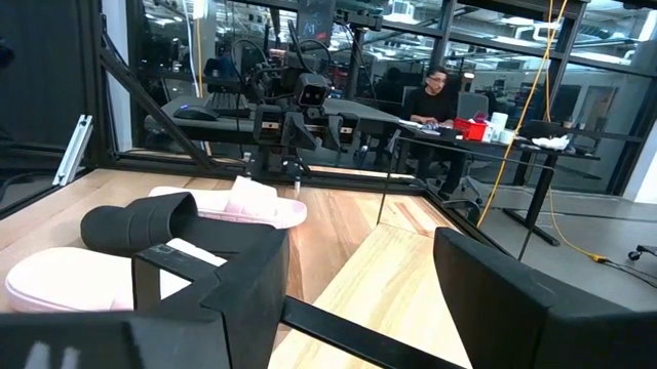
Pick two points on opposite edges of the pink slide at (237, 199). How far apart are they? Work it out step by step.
Actual size ≈ 28.5 cm
Edges: (155, 187), (306, 209)
Apparent size = √((306 - 155)² + (209 - 187)²) = 153 px
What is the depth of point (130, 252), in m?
0.399
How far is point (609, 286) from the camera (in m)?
2.361
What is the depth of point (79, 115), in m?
0.707
